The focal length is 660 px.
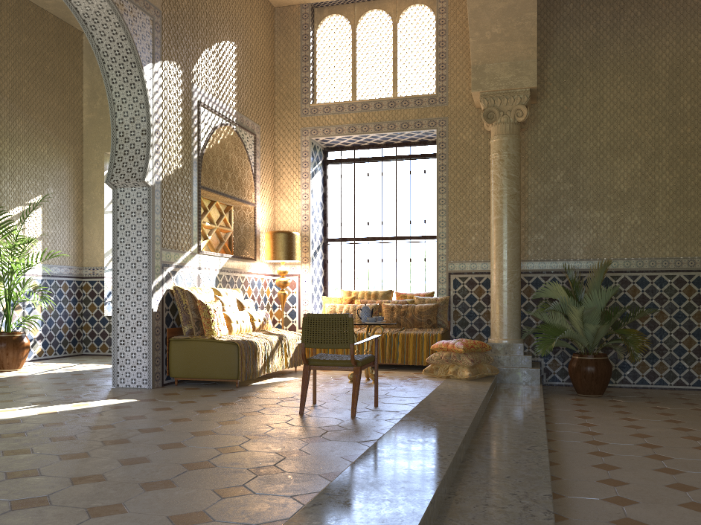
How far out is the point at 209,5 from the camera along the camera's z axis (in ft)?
40.0

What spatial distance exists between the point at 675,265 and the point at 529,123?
3.98m

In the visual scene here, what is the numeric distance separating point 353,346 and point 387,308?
576 cm

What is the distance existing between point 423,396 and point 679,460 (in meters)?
3.35

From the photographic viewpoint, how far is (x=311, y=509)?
13.8 ft

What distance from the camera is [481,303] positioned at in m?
13.6

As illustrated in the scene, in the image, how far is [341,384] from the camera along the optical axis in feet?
34.4

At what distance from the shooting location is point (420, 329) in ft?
42.6

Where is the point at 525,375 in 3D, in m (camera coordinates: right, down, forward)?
(3.24, 2.10, 12.07)

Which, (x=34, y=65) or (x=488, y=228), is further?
(x=34, y=65)

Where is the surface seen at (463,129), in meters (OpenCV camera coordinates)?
(2.37, -2.78, 13.94)

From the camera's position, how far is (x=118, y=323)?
1019 cm

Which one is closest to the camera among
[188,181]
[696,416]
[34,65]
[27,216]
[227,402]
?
[227,402]

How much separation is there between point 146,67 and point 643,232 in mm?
9492

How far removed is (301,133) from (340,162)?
1.26 m

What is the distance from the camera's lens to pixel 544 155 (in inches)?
530

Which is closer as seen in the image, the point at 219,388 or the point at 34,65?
the point at 219,388

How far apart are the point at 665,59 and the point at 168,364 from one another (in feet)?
35.6

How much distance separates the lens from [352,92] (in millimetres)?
14897

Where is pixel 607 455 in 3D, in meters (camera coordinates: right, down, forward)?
(2.86, 2.15, 7.22)

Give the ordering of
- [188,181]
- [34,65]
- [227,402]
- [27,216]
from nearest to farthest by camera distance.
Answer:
[227,402] < [188,181] < [27,216] < [34,65]

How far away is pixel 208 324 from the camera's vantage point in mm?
10341

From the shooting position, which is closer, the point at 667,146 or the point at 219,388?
the point at 219,388
